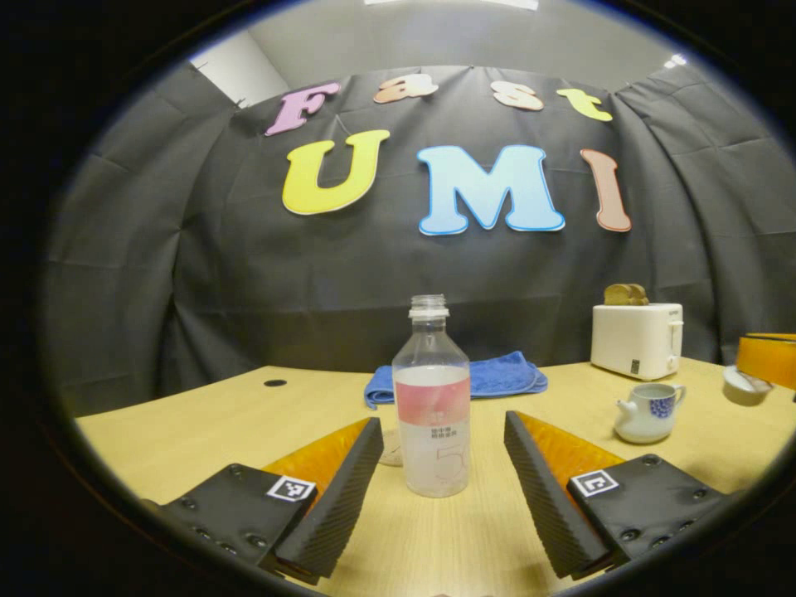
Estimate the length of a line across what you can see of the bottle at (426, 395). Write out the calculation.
Real size ≈ 5.6 cm
Edges: (394, 398), (470, 393)
Size in the image = √((470 − 394)² + (398 − 393)²) = 76 px
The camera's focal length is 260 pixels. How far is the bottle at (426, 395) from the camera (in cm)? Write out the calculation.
Depth = focal length × real size / size in the image = 260 × 5.6 / 76 = 19.2 cm
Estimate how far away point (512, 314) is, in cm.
60.5
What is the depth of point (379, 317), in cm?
61.0
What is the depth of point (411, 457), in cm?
18.5
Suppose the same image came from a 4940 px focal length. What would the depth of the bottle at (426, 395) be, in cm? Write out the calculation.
Depth = focal length × real size / size in the image = 4940 × 5.6 / 76 = 364.0 cm
